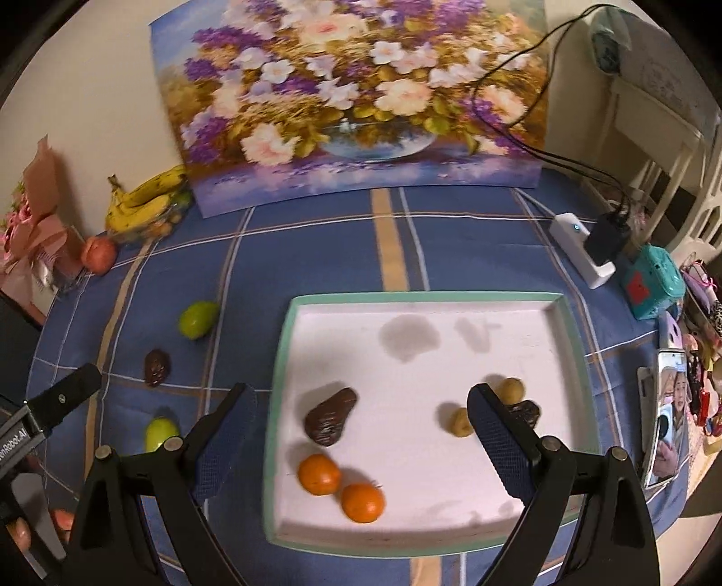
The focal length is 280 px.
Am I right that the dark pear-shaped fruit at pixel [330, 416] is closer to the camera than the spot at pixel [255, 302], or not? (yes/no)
Yes
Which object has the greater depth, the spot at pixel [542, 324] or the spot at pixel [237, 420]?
The farther one is the spot at pixel [542, 324].
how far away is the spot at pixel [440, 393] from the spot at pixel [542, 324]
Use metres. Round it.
Straight line: 0.14 metres.
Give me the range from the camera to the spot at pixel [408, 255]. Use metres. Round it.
It's 0.31 metres away.
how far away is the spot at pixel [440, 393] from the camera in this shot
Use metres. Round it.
0.23 metres, roughly.
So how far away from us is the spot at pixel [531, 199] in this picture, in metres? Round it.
About 0.36 metres.
